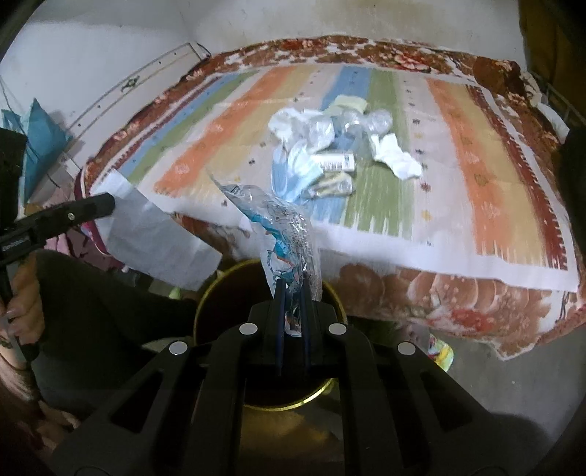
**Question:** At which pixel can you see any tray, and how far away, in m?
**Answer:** I can't see the tray here.

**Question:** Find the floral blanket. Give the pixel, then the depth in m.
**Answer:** (440, 293), 0.266 m

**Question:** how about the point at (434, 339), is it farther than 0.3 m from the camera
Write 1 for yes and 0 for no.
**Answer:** 1

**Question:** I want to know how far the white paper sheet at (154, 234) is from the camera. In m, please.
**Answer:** Looks like 0.177 m.

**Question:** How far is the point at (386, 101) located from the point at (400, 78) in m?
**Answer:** They're about 0.275 m apart.

